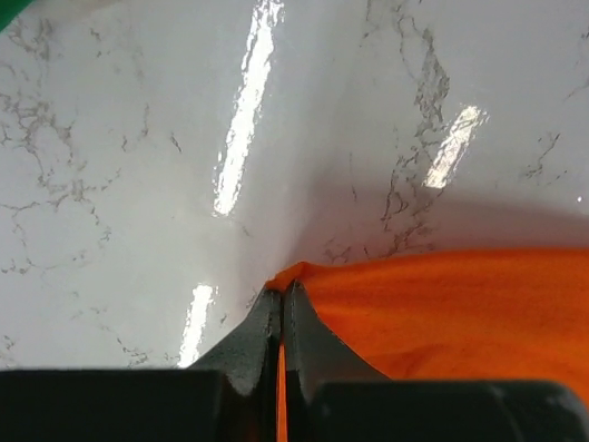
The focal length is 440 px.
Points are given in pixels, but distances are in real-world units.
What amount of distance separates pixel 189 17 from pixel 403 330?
0.494 feet

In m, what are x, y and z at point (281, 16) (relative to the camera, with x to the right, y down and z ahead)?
(-0.004, -0.068, 0.146)

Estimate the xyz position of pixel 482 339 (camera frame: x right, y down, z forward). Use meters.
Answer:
(0.085, 0.054, 0.196)

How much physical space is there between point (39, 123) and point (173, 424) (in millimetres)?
179

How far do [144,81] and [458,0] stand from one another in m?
0.111

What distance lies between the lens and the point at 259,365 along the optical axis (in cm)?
7.9

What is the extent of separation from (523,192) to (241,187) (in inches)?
4.35

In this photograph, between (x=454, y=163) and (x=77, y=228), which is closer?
(x=454, y=163)

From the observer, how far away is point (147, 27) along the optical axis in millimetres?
152

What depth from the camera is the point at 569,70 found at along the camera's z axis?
0.146m

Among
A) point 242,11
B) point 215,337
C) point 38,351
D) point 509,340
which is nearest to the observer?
point 242,11

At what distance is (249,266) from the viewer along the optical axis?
19.9 centimetres

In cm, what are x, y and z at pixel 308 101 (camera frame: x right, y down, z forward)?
(0.5, -4.3, 15.9)

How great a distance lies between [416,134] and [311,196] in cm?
4.7

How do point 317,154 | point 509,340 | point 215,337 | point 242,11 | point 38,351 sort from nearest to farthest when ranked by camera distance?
point 242,11
point 317,154
point 509,340
point 215,337
point 38,351

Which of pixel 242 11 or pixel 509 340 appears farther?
pixel 509 340

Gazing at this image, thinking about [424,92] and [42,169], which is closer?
[424,92]

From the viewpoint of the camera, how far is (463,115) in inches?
6.16

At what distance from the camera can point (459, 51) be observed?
0.480 feet

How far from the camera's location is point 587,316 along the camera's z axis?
7.40 inches

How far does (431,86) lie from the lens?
0.501ft

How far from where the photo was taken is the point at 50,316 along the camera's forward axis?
23.0 cm

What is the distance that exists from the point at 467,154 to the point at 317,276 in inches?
2.89
